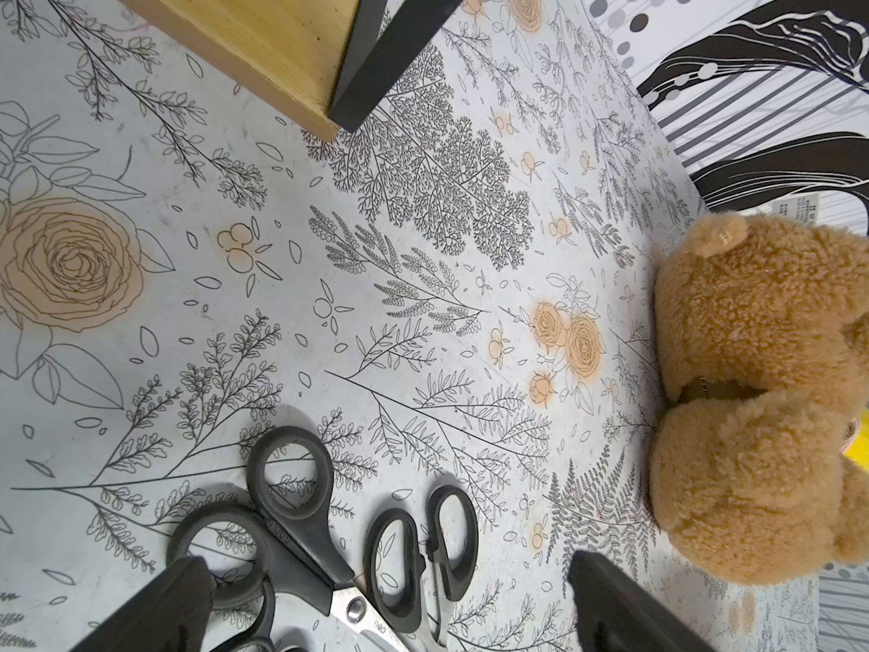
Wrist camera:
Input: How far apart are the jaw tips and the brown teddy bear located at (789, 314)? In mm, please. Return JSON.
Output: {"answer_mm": 309}
